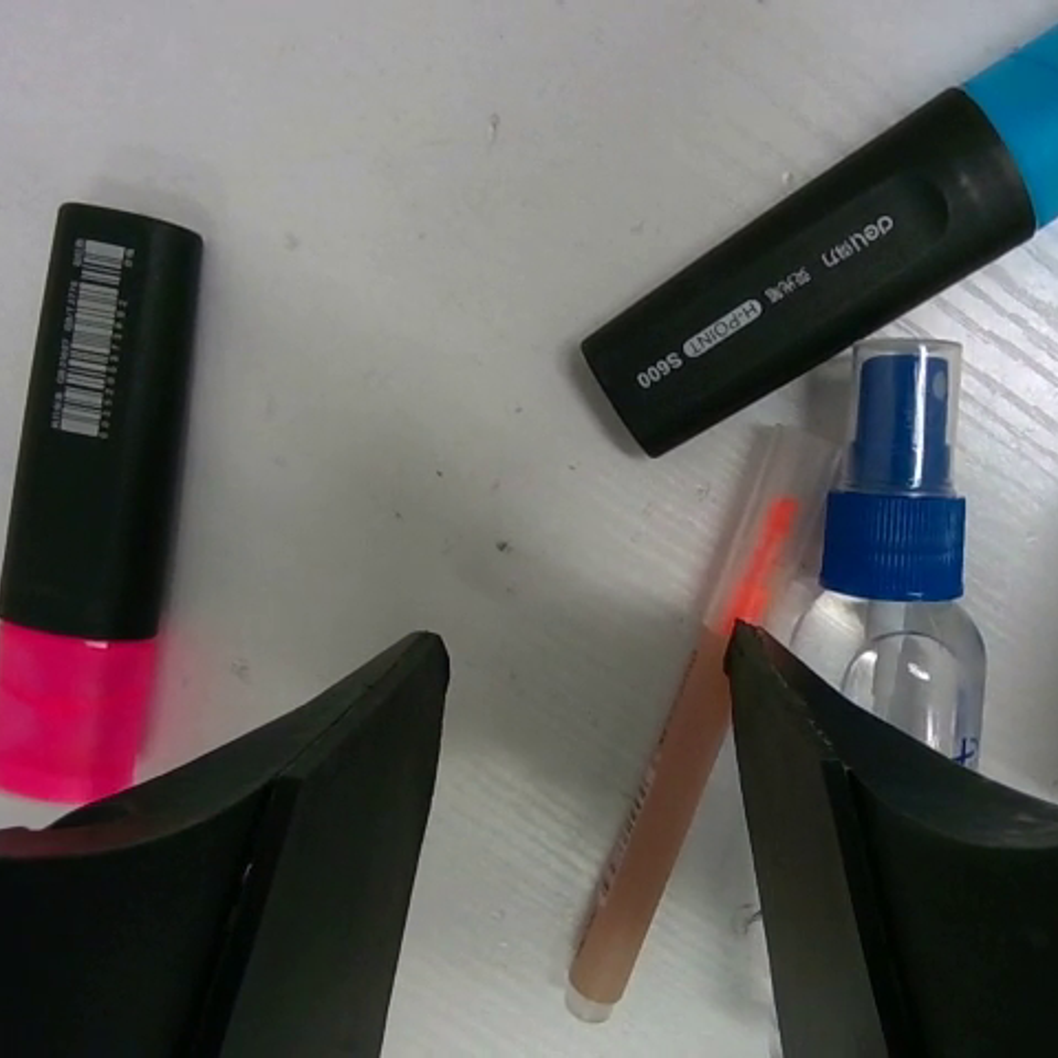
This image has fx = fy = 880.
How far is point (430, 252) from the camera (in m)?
0.15
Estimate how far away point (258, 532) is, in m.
0.16
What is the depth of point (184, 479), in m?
0.16
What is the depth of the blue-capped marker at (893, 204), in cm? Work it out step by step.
Real size: about 2.5 cm
Endpoints: (860, 153), (947, 286)
Size in the image = sqrt((947 - 860)^2 + (286 - 153)^2) = 159 px
Distance from the camera = focal length * real size / size in the image = 880 * 2.5 / 159 = 13.8 cm
